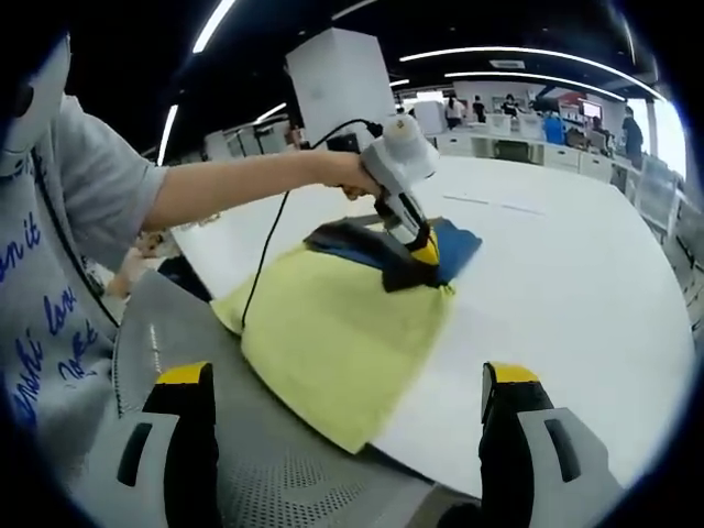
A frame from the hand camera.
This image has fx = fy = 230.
Q1. Of the point at (231, 300) and the garment at (330, 330), which one is farther from the camera?
A1. The point at (231, 300) is more distant.

Q2. Of the point at (307, 448) and the point at (369, 197), which one is farther from the camera?
A2. The point at (369, 197) is more distant.

Q3. Of the point at (321, 439) and the point at (152, 221), which one is farther from the camera?
A3. The point at (152, 221) is more distant.

Q4. Find the distance between the point at (307, 448) and the garment at (330, 330). A rough figure will do.
A4. roughly 0.15 meters

Q5. How long would a straight line from the point at (321, 439) to the point at (469, 100) be? A rough figure will do.
A5. Around 6.92 meters.

Q6. How far from the camera would you say the point at (426, 95) is? A rough figure will do.
A6. The camera is 3.84 meters from the point at (426, 95).

Q7. Depth estimate for the point at (469, 100), please. A rough figure will do.
A7. The camera is 4.35 meters from the point at (469, 100).

